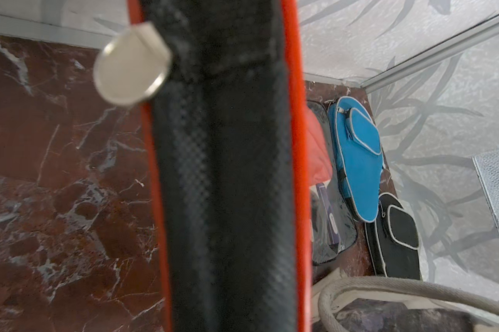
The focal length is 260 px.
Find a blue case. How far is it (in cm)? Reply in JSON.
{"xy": [358, 151], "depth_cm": 59.0}
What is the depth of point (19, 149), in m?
0.241
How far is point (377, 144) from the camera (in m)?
0.639
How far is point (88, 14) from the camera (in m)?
0.304
